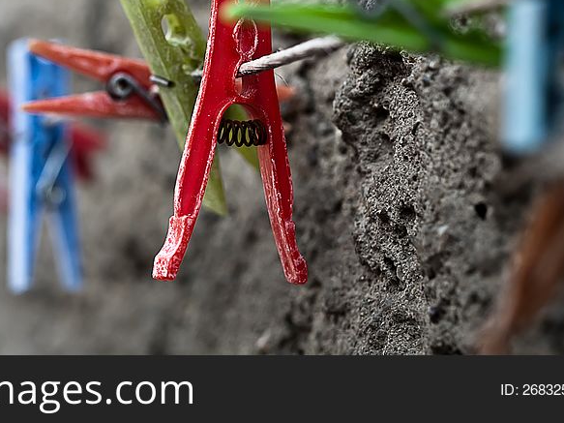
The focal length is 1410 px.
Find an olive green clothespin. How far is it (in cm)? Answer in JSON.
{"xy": [169, 47], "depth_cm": 33.8}
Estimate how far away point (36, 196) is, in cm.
42.0
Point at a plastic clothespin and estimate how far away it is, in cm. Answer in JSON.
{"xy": [217, 127], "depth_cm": 31.3}
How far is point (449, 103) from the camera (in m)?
0.333
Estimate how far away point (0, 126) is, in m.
0.465
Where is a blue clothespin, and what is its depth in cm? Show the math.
Position in the image: (40, 172)
Edge pixels: (26, 39), (67, 288)
Size in the image = sqrt((67 - 26)^2 + (288 - 39)^2) = 252 px
True size: about 7.6 cm
Distance from the camera = focal length * true size / size in the image = 1410 * 7.6 / 252 = 42.5 cm
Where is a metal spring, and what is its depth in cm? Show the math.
Position in the image: (242, 133)
Edge pixels: (219, 132), (266, 134)
Size in the image = sqrt((266 - 219)^2 + (134 - 132)^2) = 47 px
True size: about 1.1 cm
Distance from the camera = focal length * true size / size in the image = 1410 * 1.1 / 47 = 33.0 cm
